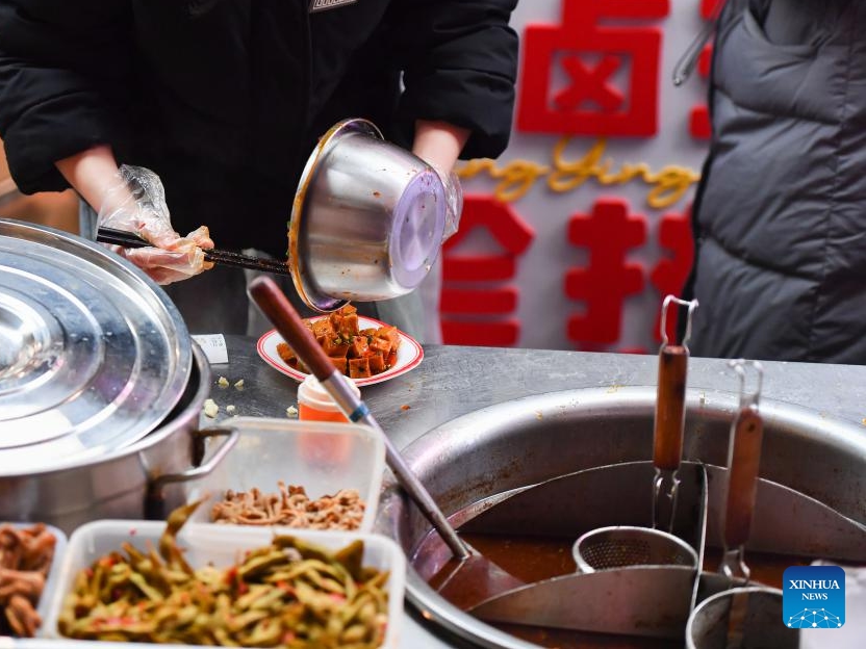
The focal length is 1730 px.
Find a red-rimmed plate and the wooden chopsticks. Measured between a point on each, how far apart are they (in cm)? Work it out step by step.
Red-rimmed plate: pixel (398, 369), depth ≈ 186.6 cm
Wooden chopsticks: pixel (209, 254), depth ≈ 180.1 cm
Offset in the image plane ≈ 23.4 cm
Depth offset = 186.6 - 180.1 = 6.5 cm
Straight-line distance = sqrt(offset in the image plane^2 + depth offset^2) = sqrt(23.4^2 + 6.5^2) = 24.3 cm
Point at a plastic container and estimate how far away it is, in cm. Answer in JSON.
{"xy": [221, 556], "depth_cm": 141.3}
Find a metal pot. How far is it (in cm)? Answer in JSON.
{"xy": [363, 219], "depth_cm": 168.0}
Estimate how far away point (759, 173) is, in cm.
244.9
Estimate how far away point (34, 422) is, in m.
1.458
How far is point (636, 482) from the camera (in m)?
1.773
